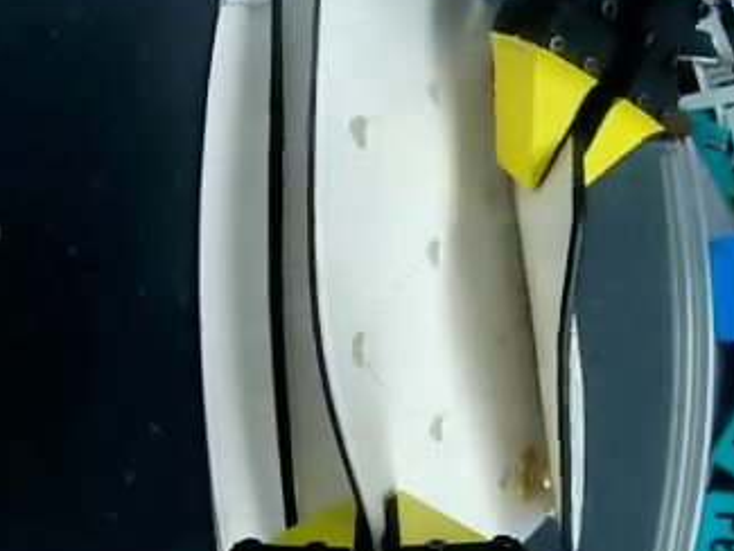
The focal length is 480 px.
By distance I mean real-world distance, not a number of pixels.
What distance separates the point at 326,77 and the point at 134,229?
6.1cm

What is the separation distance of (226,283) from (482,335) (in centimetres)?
7.6

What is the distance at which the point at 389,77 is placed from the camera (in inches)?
4.74

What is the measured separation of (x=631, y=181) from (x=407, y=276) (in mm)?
354

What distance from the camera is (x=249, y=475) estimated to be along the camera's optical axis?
0.399ft

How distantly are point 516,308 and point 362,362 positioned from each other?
72 millimetres

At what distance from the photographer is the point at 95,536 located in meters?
0.094

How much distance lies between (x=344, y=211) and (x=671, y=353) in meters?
0.460

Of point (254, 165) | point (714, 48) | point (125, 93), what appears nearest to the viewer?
point (125, 93)

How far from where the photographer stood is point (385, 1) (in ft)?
0.398

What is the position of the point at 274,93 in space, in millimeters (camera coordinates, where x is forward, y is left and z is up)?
(143, 29, 58)

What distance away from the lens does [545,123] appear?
119 mm

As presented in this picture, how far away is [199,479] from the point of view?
116mm

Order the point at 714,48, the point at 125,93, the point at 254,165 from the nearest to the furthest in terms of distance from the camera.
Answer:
1. the point at 125,93
2. the point at 254,165
3. the point at 714,48

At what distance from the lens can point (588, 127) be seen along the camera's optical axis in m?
0.127

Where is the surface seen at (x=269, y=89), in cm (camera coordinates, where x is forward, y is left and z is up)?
(14.3, 3.1, 6.0)

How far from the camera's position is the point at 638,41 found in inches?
4.28

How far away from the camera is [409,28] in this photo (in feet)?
0.419

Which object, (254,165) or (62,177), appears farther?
(254,165)

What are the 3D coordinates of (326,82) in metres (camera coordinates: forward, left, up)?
(0.105, 0.009, 0.045)

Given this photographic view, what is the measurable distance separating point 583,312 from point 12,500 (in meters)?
0.292

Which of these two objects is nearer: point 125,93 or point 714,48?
point 125,93

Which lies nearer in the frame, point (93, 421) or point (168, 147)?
point (93, 421)
